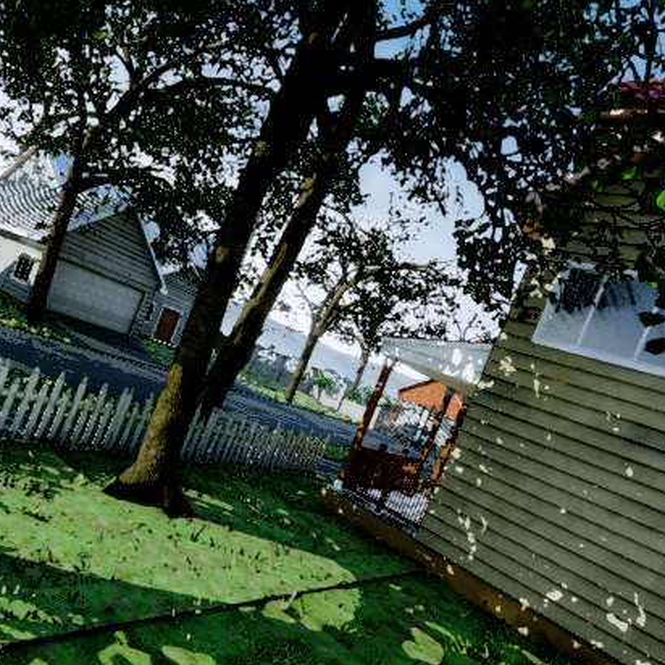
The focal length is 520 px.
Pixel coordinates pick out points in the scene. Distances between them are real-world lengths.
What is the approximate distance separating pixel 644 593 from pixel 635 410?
2377 mm

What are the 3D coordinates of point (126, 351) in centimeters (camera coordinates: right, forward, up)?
(-954, 2260, -89)

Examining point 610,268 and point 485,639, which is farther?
point 610,268

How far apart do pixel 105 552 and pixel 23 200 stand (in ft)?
93.6

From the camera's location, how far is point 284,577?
5.89 metres

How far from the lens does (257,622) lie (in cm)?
471

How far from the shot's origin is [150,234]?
3363cm

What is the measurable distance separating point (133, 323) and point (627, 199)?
22365 mm

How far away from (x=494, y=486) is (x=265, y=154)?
19.8 feet

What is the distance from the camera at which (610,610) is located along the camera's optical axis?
7.26 meters

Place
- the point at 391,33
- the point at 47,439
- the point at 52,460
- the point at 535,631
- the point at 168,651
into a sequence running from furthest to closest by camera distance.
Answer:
the point at 391,33
the point at 535,631
the point at 47,439
the point at 52,460
the point at 168,651

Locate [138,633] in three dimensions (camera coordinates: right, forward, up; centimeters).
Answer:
(-153, 374, -236)

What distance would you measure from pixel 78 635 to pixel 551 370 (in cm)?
741

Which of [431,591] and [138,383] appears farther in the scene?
[138,383]

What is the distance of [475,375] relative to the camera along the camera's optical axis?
9.13m

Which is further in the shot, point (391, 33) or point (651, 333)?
point (391, 33)

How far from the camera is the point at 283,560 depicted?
626 centimetres

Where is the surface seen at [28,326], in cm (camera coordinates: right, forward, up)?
(-1146, 1798, 20)

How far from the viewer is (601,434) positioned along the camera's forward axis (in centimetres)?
794

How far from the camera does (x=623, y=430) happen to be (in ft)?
25.6

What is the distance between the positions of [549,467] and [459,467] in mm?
1326

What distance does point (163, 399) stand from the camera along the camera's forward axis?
6440mm

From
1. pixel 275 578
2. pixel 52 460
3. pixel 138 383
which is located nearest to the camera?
pixel 275 578
